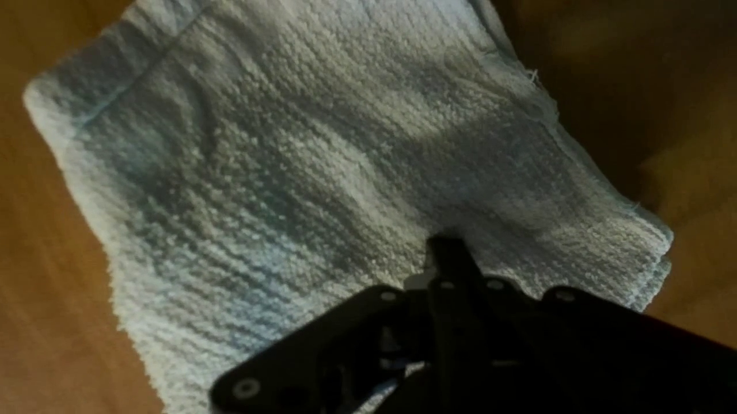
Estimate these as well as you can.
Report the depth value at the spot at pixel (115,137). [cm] 13.7 cm
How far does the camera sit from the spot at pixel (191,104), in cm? 14.5 cm
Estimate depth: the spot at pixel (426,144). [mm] 163 mm
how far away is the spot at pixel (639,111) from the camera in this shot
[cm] 20.2 cm
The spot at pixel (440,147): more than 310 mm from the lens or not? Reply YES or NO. NO
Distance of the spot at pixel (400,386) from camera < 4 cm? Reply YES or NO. NO
